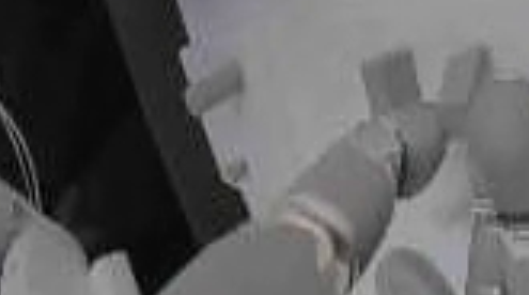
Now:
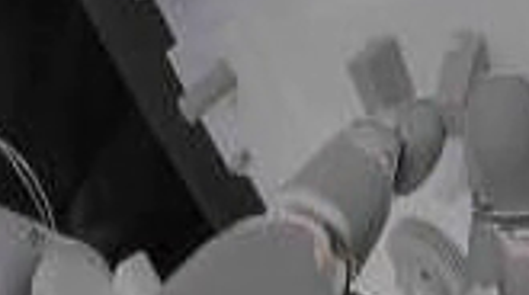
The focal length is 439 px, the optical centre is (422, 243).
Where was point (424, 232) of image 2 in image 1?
[414, 262]
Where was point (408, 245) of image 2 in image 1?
[397, 274]
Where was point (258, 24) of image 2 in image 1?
[274, 27]
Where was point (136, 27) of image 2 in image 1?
[152, 21]
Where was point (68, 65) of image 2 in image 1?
[80, 52]
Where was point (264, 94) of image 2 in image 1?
[271, 101]
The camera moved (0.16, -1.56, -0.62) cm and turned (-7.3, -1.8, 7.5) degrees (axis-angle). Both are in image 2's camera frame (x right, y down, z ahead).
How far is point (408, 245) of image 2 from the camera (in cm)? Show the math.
Match in image 1: (397, 274)
Lens distortion: too large to triangulate
Depth ~ 23.6 cm
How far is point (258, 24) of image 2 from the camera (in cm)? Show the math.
Match in image 1: (274, 27)
Lens distortion: too large to triangulate
Depth ~ 21.4 cm
